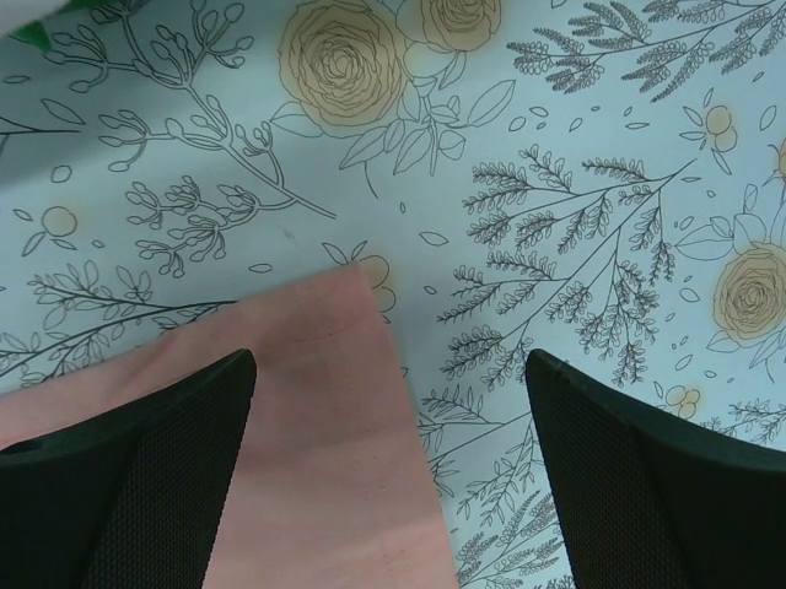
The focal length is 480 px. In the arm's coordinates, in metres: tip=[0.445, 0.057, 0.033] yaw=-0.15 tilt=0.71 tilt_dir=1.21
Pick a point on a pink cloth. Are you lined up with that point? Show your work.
Pink cloth: pixel (332, 508)
Where the gripper would land if lowered vertically: (380, 346)
Gap right in the image: about -0.017 m
Gap up in the image: about -0.061 m
Image right, in the arm's axes = (cos(yaw), sin(yaw)) = (cos(-0.15), sin(-0.15)) = (0.989, -0.149)
Image up, in the arm's axes = (-sin(yaw), cos(yaw)) = (0.149, 0.989)
Move = gap right * image right + gap up * image up = -0.017 * (0.989, -0.149) + (-0.061) * (0.149, 0.989) = (-0.026, -0.058) m
Target = tip + move = (0.445, 0.057) + (-0.026, -0.058) = (0.419, -0.001) m
Length of the move = sqrt((-0.026)^2 + (-0.058)^2) = 0.064 m
Lined up (within 0.02 m)? 0.064 >= 0.02, so no
